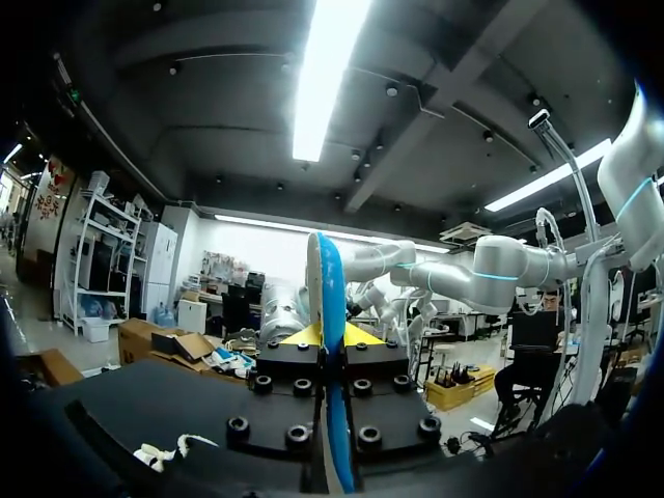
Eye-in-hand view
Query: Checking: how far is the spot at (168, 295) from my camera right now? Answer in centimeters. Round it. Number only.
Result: 351
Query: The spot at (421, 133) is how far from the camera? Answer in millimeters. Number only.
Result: 2256
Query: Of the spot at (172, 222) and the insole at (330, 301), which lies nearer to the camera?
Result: insole at (330, 301)
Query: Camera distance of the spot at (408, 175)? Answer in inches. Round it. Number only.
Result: 152
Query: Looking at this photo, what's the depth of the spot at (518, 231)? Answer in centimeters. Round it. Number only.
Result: 396
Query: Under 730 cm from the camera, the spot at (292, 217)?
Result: yes
